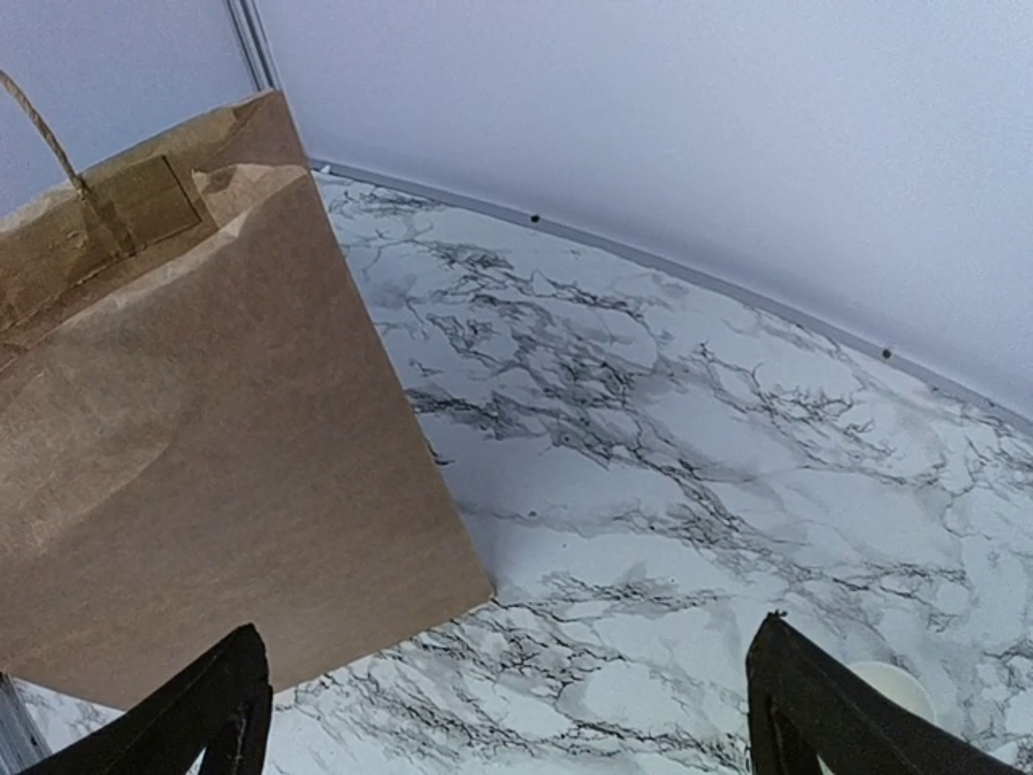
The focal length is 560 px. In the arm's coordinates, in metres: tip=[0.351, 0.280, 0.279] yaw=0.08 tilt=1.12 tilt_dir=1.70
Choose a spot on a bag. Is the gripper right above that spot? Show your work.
Bag: pixel (217, 467)
Where the gripper would land: (548, 729)
Offset right in the image ≈ -0.099 m
Offset up in the image ≈ 0.065 m
Image right, in the arm's axes = (cos(yaw), sin(yaw)) = (cos(0.08), sin(0.08)) = (0.997, 0.080)
Image up, in the arm's axes = (-sin(yaw), cos(yaw)) = (-0.080, 0.997)
Move = offset right × image right + offset up × image up = -0.099 × (0.997, 0.080) + 0.065 × (-0.080, 0.997) = (-0.104, 0.057) m
Goal = tip + move = (0.351, 0.280) + (-0.104, 0.057) = (0.247, 0.337) m
Distance to move = √((-0.104)² + 0.057²) = 0.119 m
Lined up (within 0.02 m)? 0.119 ≥ 0.02, so no
